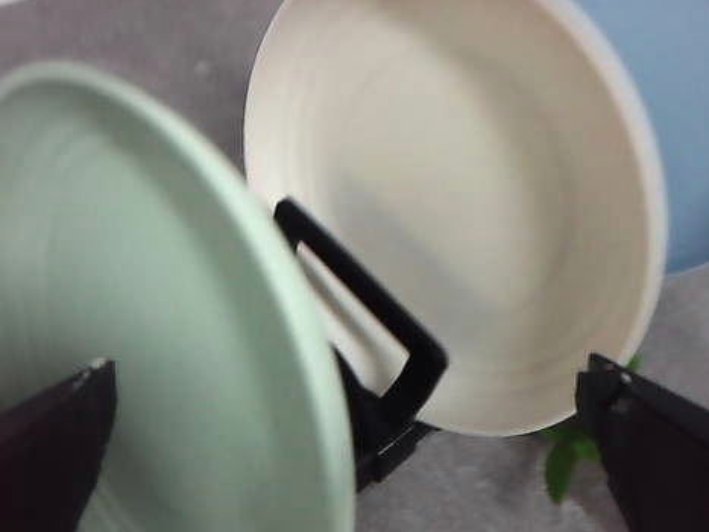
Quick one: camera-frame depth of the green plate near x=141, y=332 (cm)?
Estimated at 22.4 cm.

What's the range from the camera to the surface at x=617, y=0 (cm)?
37.5 cm.

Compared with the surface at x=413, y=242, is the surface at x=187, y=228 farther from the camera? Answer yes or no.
no

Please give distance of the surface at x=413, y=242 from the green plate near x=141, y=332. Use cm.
The distance is about 13.3 cm.

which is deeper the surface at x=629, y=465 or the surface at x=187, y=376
My answer is the surface at x=187, y=376.

